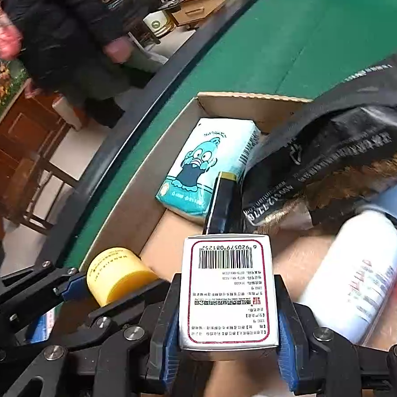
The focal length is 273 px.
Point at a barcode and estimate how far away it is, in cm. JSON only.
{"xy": [225, 259], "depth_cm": 9.8}
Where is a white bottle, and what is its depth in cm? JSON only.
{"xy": [358, 272], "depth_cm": 9.4}
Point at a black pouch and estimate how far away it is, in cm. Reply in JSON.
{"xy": [344, 153], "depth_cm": 9.4}
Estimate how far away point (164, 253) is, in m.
0.183
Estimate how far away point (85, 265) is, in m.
0.171
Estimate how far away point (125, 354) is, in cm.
6.5
